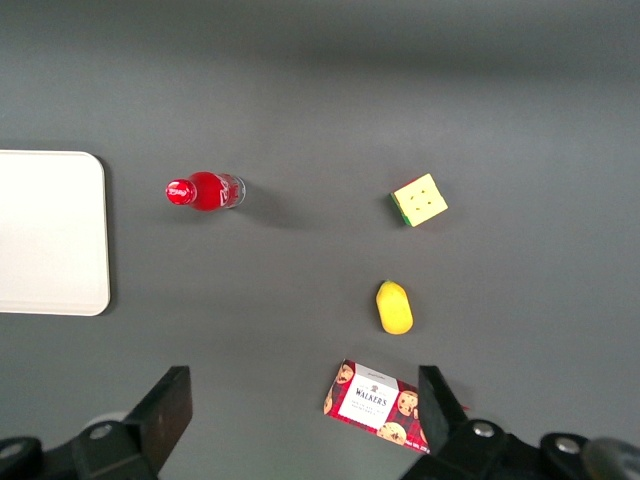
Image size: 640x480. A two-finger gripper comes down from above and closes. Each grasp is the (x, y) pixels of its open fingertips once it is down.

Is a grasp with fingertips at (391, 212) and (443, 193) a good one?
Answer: Yes

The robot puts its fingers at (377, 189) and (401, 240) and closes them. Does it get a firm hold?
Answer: No

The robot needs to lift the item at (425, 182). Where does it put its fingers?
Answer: [[392, 213], [439, 187]]

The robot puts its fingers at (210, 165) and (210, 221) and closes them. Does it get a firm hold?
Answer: No

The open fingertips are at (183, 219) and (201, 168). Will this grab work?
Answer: Yes

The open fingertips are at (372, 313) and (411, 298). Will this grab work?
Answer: Yes

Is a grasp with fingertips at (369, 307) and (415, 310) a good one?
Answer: Yes

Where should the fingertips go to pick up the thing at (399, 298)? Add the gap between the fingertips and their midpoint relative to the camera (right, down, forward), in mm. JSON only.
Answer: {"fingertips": [[371, 310], [413, 300]], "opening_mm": 65, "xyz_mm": [104, 100, 588]}

